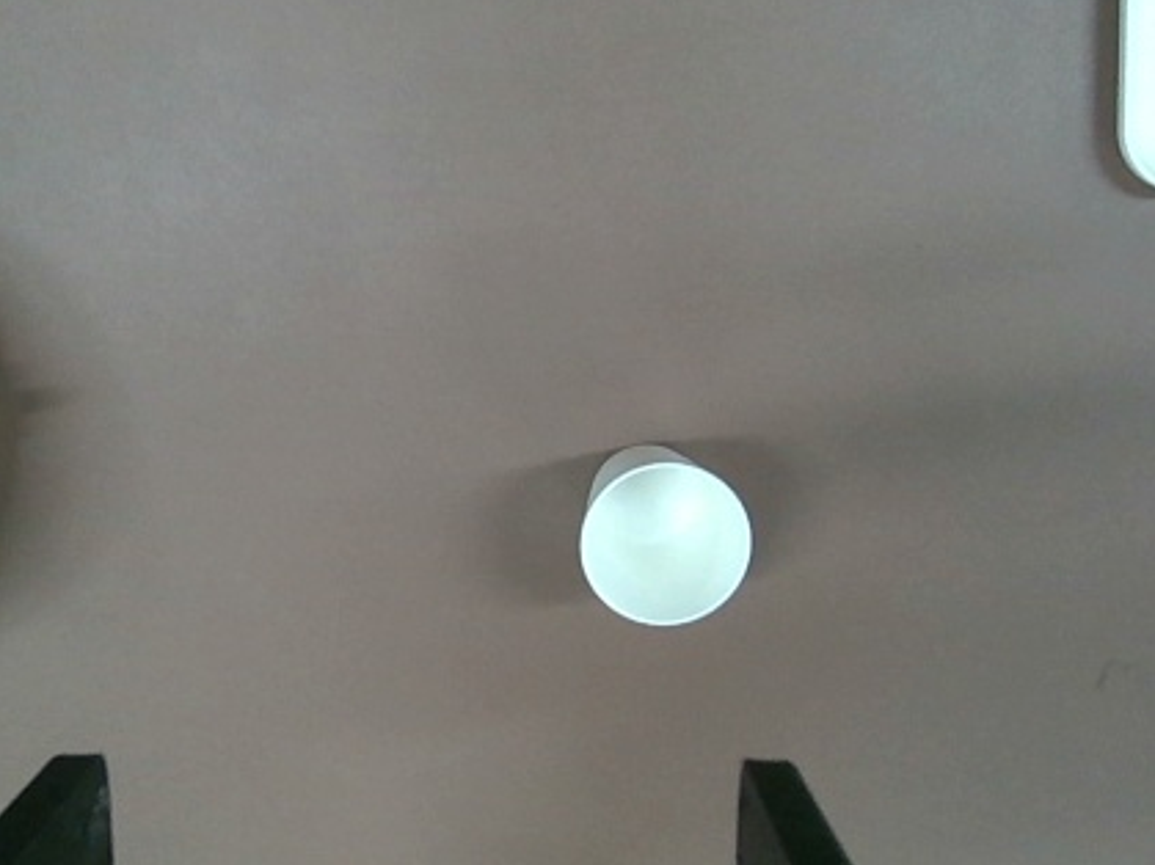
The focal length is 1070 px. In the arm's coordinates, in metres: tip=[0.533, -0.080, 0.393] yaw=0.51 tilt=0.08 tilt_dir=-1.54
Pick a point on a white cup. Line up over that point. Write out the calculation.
White cup: at (662, 527)
Going straight down, the gripper lands at: (500, 410)
Gap right in the picture: about 0.075 m
Gap up in the picture: about -0.042 m
Picture right, in the arm's axes = (cos(yaw), sin(yaw)) = (cos(0.51), sin(0.51)) = (0.873, 0.488)
Picture up, in the arm's axes = (-sin(yaw), cos(yaw)) = (-0.488, 0.873)
Move = gap right * picture right + gap up * picture up = 0.075 * (0.873, 0.488) + (-0.042) * (-0.488, 0.873) = (0.086, 0.000) m
Target = tip + move = (0.533, -0.080) + (0.086, 0.000) = (0.619, -0.080) m
Length of the move = sqrt(0.086^2 + 0.000^2) = 0.086 m
Lined up before the move (within 0.02 m)? 0.086 >= 0.02, so no
